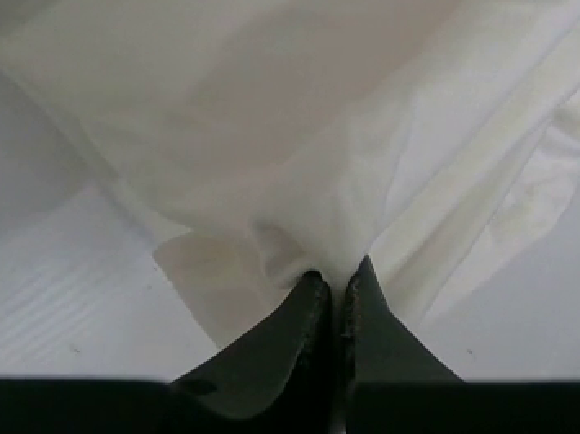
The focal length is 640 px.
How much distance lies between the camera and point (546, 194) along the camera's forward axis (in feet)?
1.06

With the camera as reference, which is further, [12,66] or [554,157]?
[554,157]

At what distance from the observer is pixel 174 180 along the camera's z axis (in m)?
0.20

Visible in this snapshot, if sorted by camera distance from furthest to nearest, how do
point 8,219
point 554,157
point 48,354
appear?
1. point 554,157
2. point 48,354
3. point 8,219

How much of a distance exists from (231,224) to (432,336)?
0.17 metres

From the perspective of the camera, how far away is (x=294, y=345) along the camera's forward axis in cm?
9.3

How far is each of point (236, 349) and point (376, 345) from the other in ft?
0.07

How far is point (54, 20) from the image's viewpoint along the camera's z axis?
186 mm

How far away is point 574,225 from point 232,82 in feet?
0.78

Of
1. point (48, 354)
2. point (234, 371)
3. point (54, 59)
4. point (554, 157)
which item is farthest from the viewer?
point (554, 157)

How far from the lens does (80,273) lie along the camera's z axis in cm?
22.6

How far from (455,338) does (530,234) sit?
6.9cm

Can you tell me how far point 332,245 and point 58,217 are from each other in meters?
0.11

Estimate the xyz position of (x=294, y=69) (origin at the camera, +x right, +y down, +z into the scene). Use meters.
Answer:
(0.002, -0.046, 0.201)

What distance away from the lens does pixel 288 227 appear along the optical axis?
0.452 feet

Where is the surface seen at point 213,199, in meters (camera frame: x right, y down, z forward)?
(-0.022, -0.005, 0.194)

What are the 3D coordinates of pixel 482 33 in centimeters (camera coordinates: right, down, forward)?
(5.7, -5.4, 18.2)

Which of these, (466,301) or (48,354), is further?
(466,301)

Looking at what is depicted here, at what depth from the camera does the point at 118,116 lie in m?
0.20

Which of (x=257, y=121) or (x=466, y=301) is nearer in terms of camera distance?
(x=257, y=121)

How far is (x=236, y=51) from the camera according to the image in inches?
7.95

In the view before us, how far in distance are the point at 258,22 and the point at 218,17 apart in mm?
13

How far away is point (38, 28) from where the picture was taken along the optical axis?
0.611ft
